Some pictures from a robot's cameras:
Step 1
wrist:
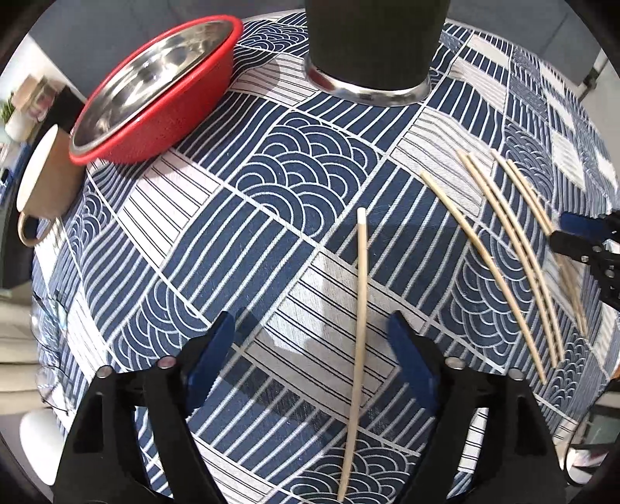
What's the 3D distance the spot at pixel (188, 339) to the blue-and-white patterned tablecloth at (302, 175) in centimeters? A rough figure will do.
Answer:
12
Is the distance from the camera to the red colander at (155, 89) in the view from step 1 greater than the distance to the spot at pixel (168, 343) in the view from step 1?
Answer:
No
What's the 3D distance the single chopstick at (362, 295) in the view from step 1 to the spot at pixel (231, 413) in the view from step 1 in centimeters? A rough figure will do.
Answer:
11
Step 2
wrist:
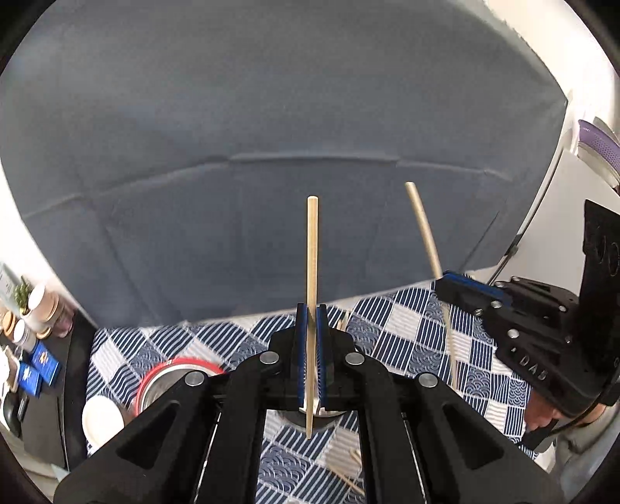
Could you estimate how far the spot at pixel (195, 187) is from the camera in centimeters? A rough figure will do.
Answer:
24
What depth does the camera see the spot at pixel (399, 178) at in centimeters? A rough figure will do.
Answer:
31
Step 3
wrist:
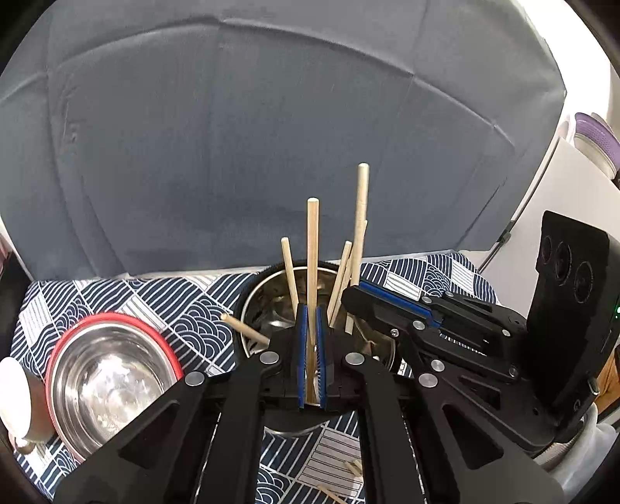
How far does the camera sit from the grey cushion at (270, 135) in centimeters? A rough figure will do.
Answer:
22
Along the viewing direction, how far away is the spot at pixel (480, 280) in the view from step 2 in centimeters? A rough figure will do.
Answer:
59
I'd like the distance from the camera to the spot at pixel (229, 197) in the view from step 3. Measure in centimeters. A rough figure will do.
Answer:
26
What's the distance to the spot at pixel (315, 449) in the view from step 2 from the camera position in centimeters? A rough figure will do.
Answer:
28
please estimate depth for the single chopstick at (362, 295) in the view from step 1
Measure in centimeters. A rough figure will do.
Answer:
12
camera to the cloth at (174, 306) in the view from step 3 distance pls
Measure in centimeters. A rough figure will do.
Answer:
28
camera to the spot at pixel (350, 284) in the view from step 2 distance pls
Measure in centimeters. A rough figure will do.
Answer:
46
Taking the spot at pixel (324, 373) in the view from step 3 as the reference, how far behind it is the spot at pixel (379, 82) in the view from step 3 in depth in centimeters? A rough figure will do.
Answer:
13
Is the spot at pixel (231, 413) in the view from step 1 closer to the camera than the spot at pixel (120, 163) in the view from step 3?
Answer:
Yes
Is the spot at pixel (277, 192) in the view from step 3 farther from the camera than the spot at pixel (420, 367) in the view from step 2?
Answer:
No
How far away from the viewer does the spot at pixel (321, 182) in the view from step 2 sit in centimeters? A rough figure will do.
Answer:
28
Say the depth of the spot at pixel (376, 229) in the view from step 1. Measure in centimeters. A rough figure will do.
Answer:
13
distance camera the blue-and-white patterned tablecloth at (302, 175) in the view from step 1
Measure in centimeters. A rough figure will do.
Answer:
14
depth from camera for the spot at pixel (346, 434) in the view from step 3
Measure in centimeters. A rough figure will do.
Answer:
21
